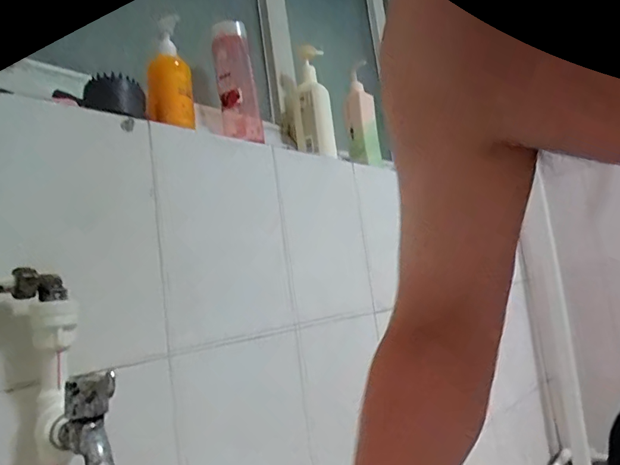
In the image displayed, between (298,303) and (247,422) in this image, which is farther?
(298,303)

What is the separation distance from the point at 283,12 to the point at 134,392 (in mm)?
828

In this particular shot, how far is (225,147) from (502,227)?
17.31 inches

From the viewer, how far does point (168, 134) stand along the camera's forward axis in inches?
22.99

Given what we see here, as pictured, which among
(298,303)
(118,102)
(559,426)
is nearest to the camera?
(118,102)

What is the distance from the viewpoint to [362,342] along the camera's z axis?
76.0 centimetres

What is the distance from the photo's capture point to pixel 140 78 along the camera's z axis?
0.640 meters

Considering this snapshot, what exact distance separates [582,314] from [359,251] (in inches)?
35.08

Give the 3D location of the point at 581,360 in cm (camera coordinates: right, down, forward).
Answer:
(77.1, 36.3, 129.6)

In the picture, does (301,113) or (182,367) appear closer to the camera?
(182,367)

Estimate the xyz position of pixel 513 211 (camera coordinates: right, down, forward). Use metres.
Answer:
(0.143, -0.015, 0.320)

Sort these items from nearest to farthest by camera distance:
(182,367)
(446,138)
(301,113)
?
(446,138) → (182,367) → (301,113)

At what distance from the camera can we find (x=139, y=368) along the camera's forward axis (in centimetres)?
48.2

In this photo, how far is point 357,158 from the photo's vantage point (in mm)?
981

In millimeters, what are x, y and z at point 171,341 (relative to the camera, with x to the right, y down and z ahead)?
(-153, 121, 506)

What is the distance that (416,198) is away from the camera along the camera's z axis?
34.8 centimetres

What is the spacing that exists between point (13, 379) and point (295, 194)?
45.4cm

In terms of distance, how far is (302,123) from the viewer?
86.2cm

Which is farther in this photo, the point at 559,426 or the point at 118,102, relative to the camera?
the point at 559,426

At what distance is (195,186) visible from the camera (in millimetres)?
593

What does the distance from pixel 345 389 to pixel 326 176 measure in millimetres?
368

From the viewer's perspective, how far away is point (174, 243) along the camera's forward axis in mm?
546

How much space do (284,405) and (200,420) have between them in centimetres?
12.5
